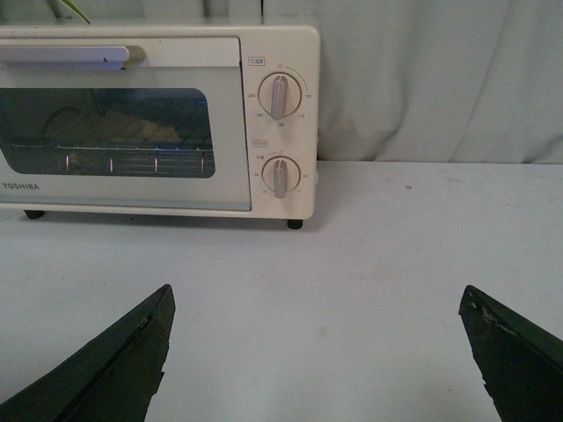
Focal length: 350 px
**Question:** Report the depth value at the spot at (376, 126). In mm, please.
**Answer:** 514

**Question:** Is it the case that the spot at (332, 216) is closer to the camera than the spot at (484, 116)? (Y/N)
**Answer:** Y

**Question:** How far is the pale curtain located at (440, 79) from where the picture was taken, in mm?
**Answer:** 470

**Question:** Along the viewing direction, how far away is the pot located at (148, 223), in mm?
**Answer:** Pot not found

